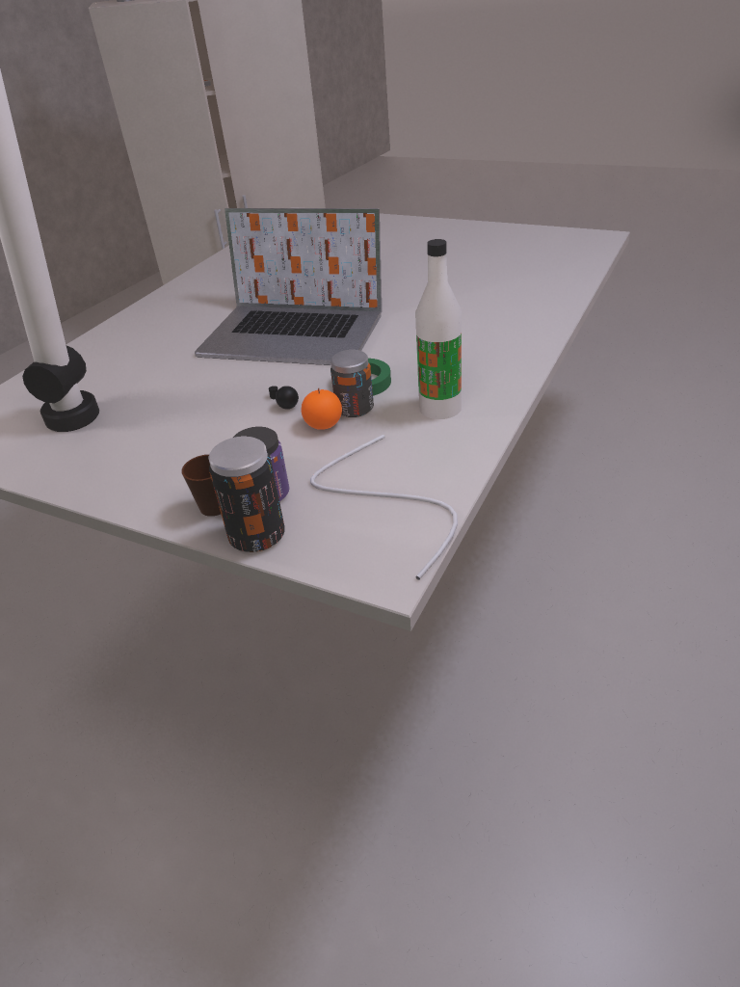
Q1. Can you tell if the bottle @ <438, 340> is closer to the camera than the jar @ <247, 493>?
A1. No

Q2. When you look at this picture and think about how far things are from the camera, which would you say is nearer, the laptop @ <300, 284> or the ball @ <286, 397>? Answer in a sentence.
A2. That's the ball.

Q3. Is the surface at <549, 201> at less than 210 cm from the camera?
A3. No

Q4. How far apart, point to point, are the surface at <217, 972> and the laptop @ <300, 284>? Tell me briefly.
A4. Approximately 137 cm.

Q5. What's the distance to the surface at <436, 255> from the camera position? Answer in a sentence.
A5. The camera is 110 cm from the surface at <436, 255>.

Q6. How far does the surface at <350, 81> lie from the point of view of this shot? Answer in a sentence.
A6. It's about 497 cm away.

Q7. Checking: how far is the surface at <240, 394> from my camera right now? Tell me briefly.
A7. Depth: 139 cm.

